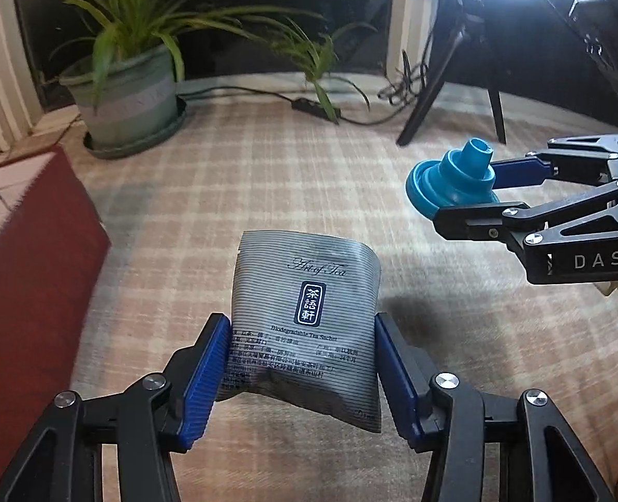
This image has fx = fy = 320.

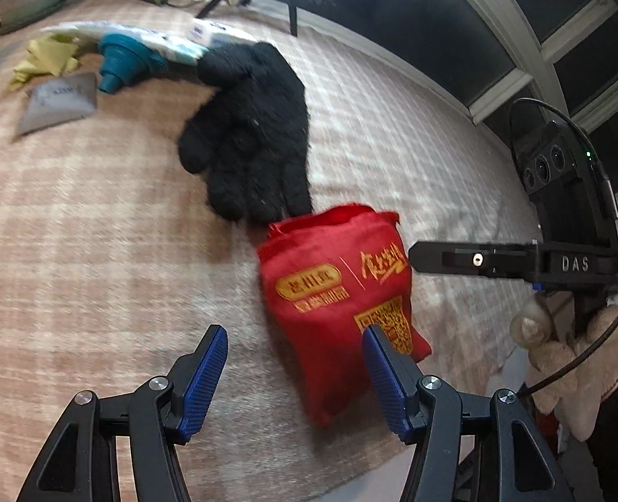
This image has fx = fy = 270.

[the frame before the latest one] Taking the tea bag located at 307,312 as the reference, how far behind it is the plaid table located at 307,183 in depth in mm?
174 mm

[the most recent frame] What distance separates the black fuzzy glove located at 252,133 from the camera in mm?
185 mm

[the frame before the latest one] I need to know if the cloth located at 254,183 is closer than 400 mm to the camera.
Yes

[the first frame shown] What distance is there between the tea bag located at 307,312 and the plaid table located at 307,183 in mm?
194 mm

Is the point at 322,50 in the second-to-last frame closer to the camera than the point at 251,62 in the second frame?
No

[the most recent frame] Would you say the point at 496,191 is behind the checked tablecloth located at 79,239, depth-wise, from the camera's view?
Yes

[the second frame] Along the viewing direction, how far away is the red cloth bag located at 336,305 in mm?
141 mm

